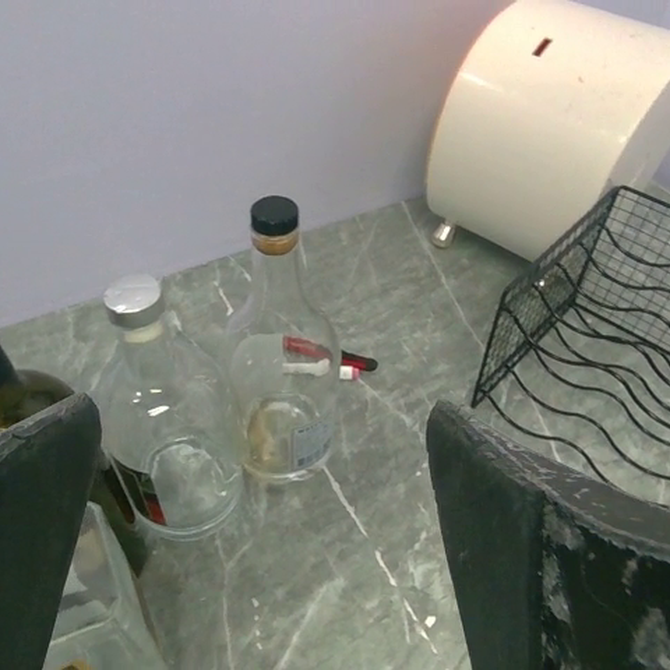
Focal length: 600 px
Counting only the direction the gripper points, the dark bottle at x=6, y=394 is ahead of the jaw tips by 3.4 inches.
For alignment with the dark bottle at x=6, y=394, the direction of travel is left.
